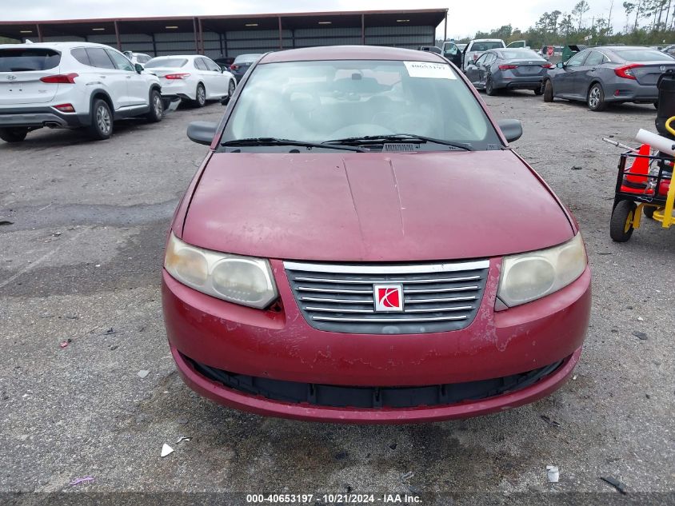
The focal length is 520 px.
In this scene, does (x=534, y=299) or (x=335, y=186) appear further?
(x=335, y=186)

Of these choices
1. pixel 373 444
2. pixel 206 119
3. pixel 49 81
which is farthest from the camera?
pixel 206 119

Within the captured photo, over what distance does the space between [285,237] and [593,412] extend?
5.28ft

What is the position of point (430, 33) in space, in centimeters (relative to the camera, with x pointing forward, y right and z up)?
(3575, 640, 1505)

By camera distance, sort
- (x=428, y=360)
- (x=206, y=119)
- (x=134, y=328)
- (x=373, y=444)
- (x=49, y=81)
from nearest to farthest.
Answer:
(x=428, y=360) < (x=373, y=444) < (x=134, y=328) < (x=49, y=81) < (x=206, y=119)

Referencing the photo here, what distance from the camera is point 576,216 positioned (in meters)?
5.10

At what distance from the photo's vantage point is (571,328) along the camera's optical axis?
196 cm

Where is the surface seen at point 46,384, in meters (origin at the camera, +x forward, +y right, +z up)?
(2.62, -1.46, -0.66)

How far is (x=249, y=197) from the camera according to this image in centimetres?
225

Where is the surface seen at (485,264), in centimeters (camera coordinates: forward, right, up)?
(186, 53, -4)

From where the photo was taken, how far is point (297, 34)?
36.6 metres

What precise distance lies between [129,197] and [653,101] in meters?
10.5

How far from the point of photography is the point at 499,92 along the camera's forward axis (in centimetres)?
1640

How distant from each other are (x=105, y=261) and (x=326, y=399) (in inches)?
120

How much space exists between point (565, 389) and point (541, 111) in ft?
36.7

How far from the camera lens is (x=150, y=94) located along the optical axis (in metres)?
11.7

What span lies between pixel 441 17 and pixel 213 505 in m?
35.3

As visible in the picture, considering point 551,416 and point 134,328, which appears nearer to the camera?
point 551,416

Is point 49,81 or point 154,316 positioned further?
point 49,81

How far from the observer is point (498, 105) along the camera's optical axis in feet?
44.1

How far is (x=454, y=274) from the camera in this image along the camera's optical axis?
1.83 meters

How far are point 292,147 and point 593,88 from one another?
1142 cm

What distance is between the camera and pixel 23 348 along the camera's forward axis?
2.97 m
